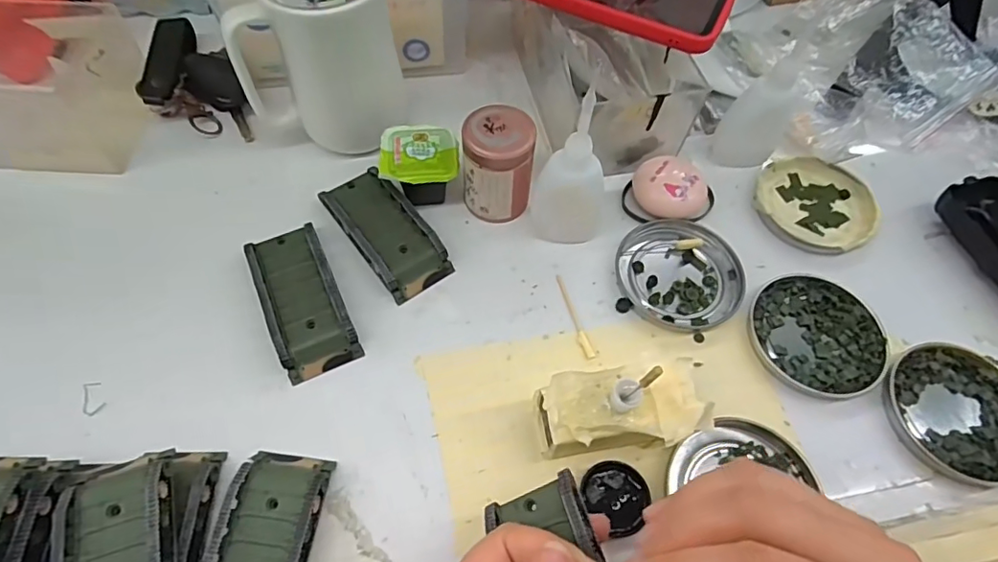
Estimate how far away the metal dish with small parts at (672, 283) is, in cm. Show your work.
Edges: (615, 273), (745, 274)
True size ≈ 8.3 cm
Apparent size = √((745 - 615)² + (274 - 273)²) = 130 px
Focal length ≈ 540 px
Distance from the camera = focal length × true size / apparent size = 540 × 8.3 / 130 = 34.5 cm
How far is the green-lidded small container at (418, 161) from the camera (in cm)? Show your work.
Edges: (377, 166), (459, 166)
True size ≈ 5.5 cm
Apparent size = 459 - 377 = 82 px
Distance from the camera = focal length × true size / apparent size = 540 × 5.5 / 82 = 36.2 cm
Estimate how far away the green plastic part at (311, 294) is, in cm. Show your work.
Edges: (271, 237), (326, 372)
True size ≈ 8.8 cm
Apparent size = √((326 - 271)² + (372 - 237)²) = 146 px
Distance from the camera = focal length × true size / apparent size = 540 × 8.8 / 146 = 32.5 cm
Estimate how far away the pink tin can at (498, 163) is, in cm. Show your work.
Edges: (498, 104), (498, 222)
True size ≈ 7.7 cm
Apparent size = 222 - 104 = 118 px
Distance from the camera = focal length × true size / apparent size = 540 × 7.7 / 118 = 35.2 cm
